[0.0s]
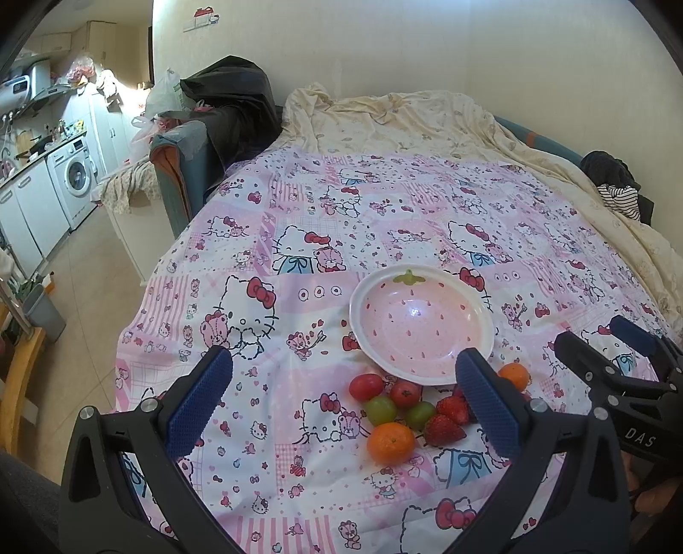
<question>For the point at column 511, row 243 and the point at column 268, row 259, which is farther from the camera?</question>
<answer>the point at column 511, row 243</answer>
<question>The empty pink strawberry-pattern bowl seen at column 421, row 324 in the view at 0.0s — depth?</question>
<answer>about 343 mm</answer>
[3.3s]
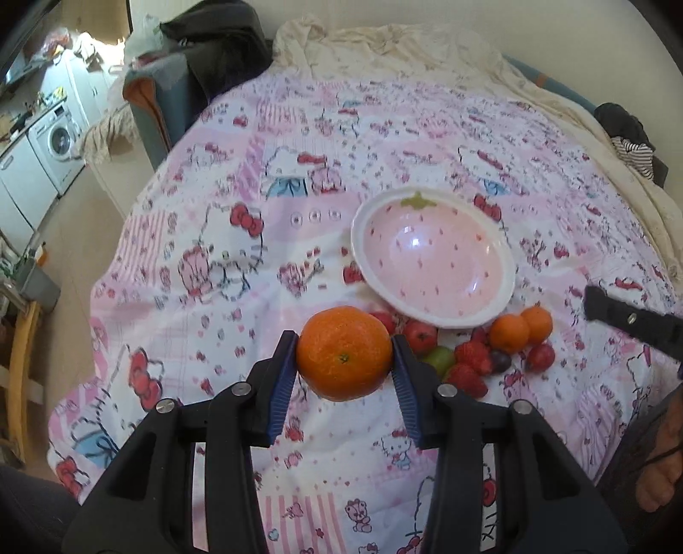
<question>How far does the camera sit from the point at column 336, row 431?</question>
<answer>about 177 mm</answer>
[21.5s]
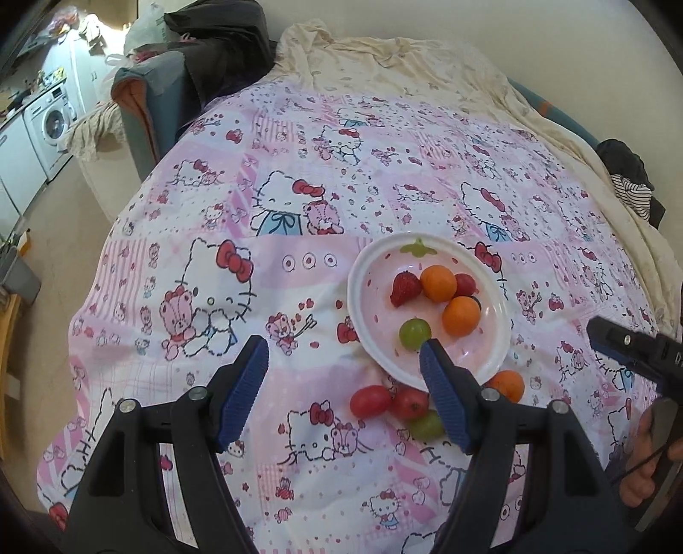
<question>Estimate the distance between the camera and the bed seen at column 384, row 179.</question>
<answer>about 397 mm</answer>
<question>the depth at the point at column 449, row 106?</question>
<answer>about 773 mm</answer>
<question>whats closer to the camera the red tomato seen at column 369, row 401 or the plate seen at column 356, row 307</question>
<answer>the red tomato</answer>
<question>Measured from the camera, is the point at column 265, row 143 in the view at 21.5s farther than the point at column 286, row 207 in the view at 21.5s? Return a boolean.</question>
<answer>true</answer>
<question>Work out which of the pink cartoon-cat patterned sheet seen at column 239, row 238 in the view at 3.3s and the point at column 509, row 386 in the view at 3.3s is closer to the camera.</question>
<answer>the point at column 509, row 386 in the view at 3.3s</answer>
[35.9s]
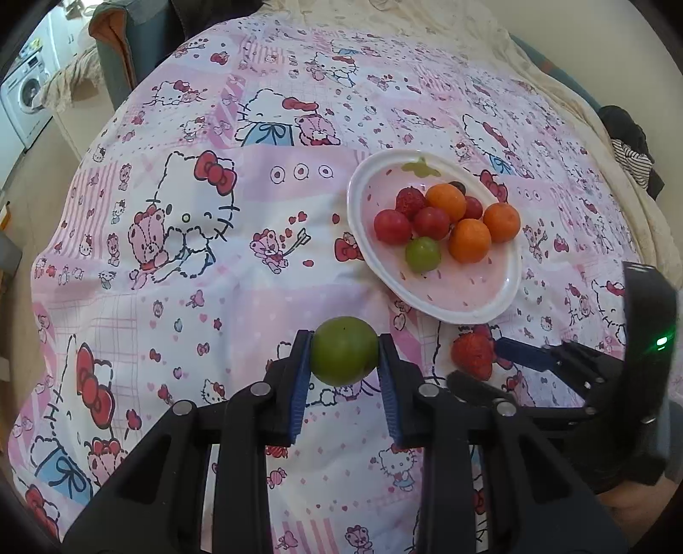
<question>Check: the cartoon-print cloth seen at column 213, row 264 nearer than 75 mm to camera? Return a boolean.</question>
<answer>false</answer>
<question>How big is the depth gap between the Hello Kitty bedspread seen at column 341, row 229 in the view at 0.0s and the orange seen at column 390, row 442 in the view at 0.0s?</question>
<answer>about 290 mm</answer>
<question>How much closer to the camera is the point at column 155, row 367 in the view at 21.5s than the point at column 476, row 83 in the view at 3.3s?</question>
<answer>636 mm</answer>
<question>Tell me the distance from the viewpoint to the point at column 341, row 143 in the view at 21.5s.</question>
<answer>about 437 mm</answer>
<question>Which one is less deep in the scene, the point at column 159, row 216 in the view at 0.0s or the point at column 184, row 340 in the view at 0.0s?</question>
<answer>the point at column 184, row 340 in the view at 0.0s</answer>
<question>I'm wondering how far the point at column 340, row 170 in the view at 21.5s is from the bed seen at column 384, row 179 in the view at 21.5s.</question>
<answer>about 72 mm</answer>
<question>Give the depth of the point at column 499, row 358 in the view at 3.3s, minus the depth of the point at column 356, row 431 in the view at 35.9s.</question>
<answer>50 mm</answer>
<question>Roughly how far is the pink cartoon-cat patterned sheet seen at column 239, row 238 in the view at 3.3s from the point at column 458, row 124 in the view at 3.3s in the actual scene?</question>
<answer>about 514 mm</answer>
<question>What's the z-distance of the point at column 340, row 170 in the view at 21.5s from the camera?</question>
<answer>about 387 mm</answer>
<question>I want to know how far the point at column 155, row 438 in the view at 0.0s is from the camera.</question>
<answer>about 47 mm</answer>
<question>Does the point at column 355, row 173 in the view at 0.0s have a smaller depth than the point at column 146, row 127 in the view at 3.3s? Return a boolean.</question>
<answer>false</answer>
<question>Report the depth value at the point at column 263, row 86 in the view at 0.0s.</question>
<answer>about 958 mm</answer>
